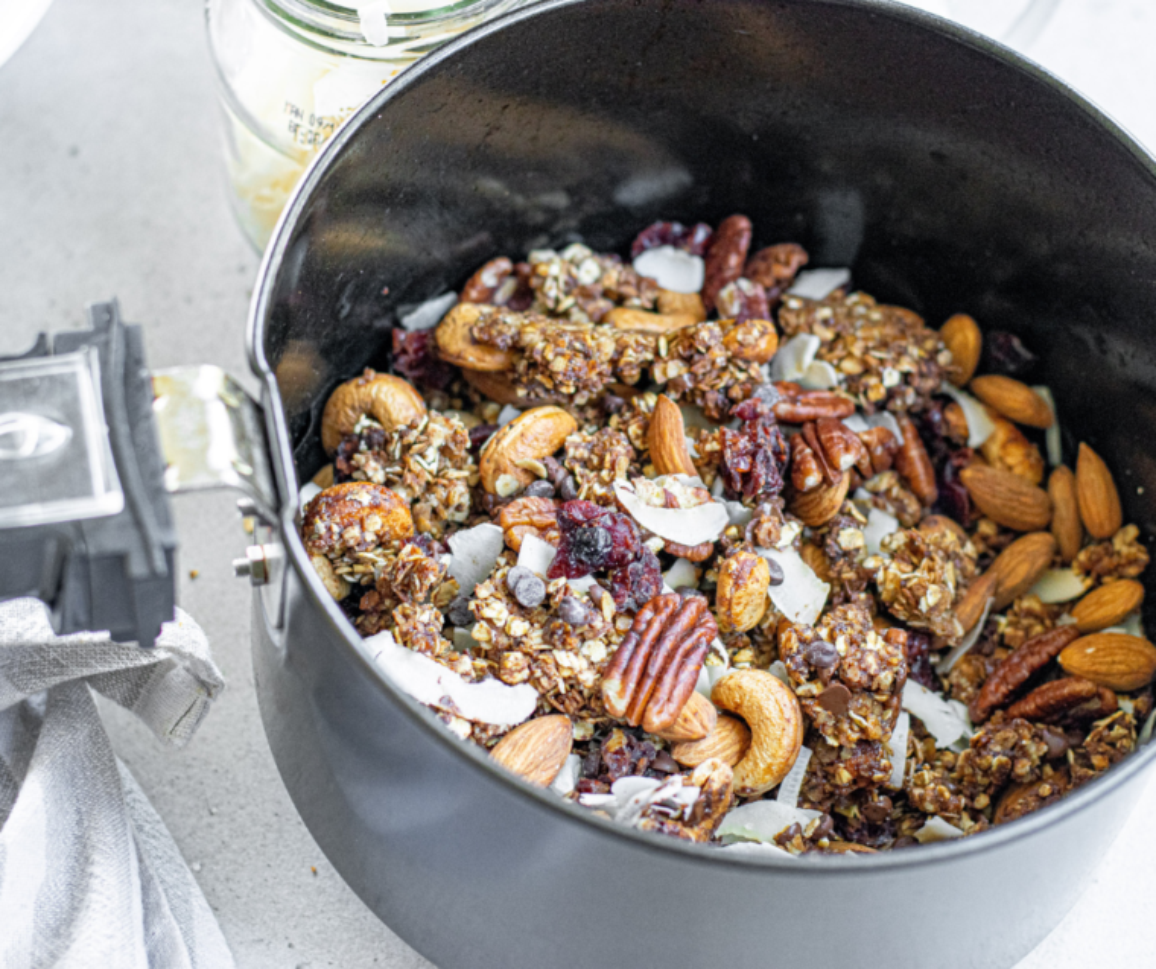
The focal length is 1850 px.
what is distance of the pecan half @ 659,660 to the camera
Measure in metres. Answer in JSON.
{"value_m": 0.358}

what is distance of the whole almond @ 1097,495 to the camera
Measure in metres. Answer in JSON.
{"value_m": 0.417}

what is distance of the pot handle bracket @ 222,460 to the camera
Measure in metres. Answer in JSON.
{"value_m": 0.312}

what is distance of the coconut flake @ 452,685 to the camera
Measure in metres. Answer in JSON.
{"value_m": 0.354}

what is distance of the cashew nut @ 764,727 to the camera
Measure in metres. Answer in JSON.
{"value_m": 0.363}

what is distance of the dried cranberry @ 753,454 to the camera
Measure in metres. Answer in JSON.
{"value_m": 0.393}

